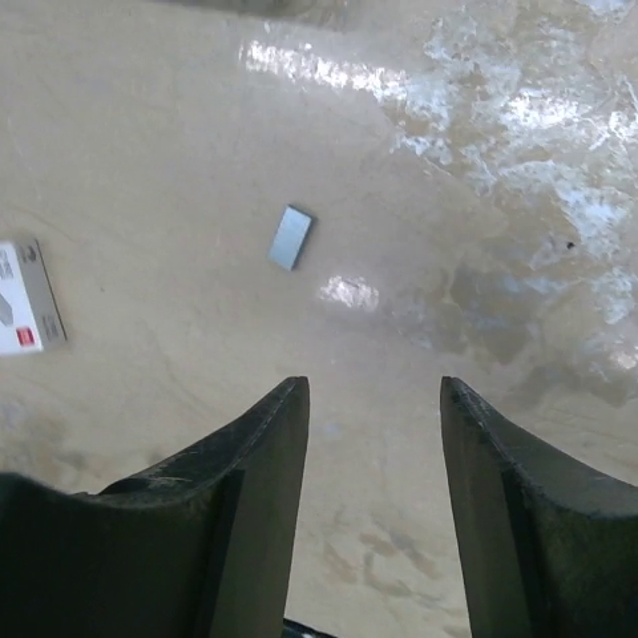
Give the lateral move that would center the gripper on the white box at pixel (x=5, y=269).
17.6 cm to the left, roughly.
How far ahead of the fingertips is the white box at pixel (x=5, y=269), measured along the gripper's pointing direction?
9.6 cm forward.
